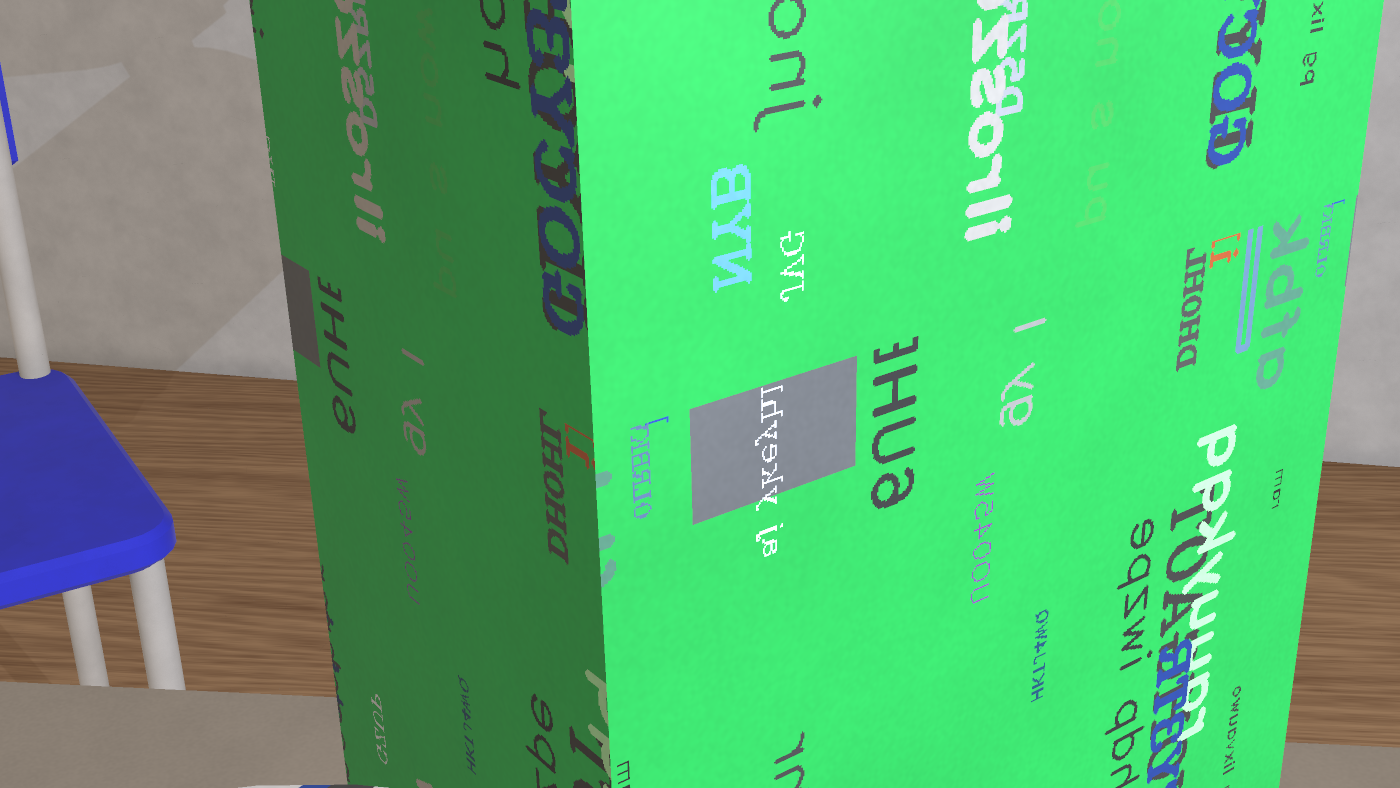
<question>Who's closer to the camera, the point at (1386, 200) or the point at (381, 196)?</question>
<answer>The point at (381, 196).</answer>
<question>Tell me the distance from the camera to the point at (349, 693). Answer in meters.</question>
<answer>0.206 m.</answer>
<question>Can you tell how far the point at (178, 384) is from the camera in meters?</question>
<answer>2.817 m.</answer>
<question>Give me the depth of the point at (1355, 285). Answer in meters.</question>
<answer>2.353 m.</answer>
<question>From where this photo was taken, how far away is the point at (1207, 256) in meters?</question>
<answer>0.185 m.</answer>
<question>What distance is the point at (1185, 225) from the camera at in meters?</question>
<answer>0.181 m.</answer>
